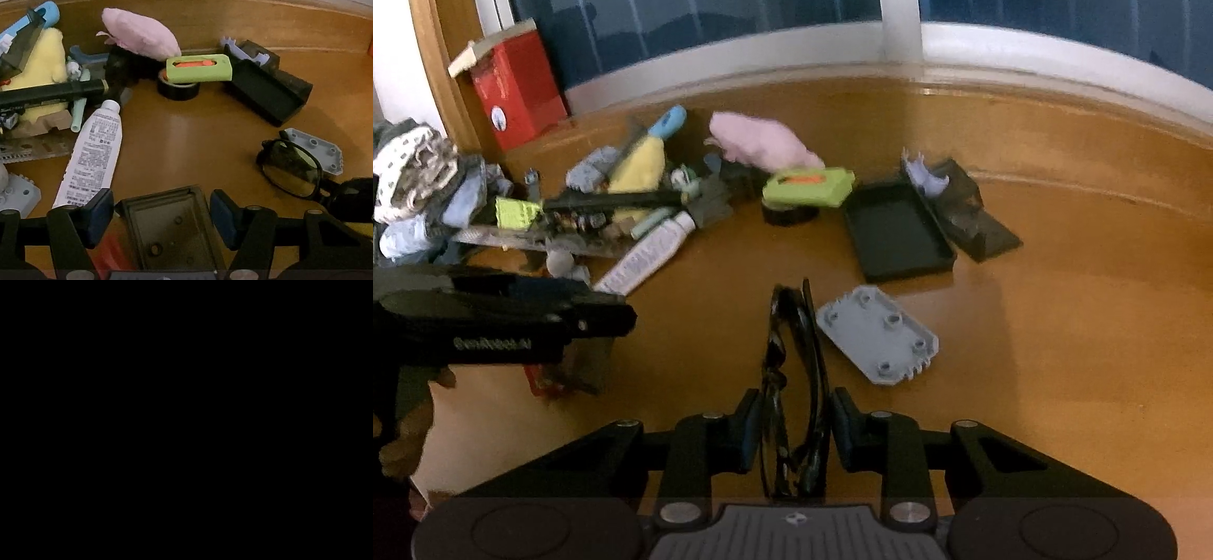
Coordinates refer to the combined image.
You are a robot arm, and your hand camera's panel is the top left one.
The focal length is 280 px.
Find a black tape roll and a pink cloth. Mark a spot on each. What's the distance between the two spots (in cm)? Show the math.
Black tape roll: at (178, 89), depth ~ 29.0 cm
Pink cloth: at (140, 33), depth ~ 26.9 cm
Gap in the image plane ~ 6.7 cm
Depth gap = 29.0 - 26.9 = 2.1 cm
Distance = sqrt(gap in the image plane**2 + depth gap**2) = sqrt(6.7**2 + 2.1**2) = 7.0 cm
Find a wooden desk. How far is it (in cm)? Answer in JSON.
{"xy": [194, 141], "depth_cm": 25.3}
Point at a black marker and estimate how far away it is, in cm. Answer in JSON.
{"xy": [23, 100], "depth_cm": 20.3}
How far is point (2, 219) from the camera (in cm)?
8.6
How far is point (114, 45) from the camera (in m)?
0.290
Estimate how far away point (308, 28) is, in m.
0.417
